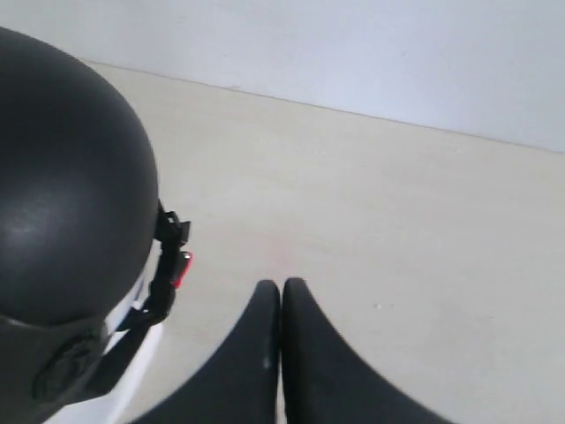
**Question:** What's the straight distance from point (x=161, y=173) over to point (x=545, y=142)? Use inches.
**Answer:** 22.1 inches

**Question:** What's the length of the vector from point (x=491, y=405) to point (x=415, y=382)? Use inches.
**Answer:** 3.3 inches

**Question:** depth from camera for point (x=415, y=382)
Use inches.
**Answer:** 19.1 inches

**Question:** Can you tell me whether point (x=128, y=390) or point (x=440, y=87) is closer to the camera?
**Answer:** point (x=128, y=390)

**Question:** Please tell me whether point (x=161, y=173) or point (x=491, y=405) is farther from the camera.
**Answer:** point (x=161, y=173)

**Question:** Any idea how far point (x=128, y=390) is from point (x=440, y=87)? Use inches.
**Answer:** 20.8 inches

**Question:** Would you say point (x=545, y=142) lies more than 35 inches from where the camera is?
**Answer:** no

**Question:** What's the depth of point (x=227, y=165) in this frame? Use inches.
**Answer:** 24.2 inches

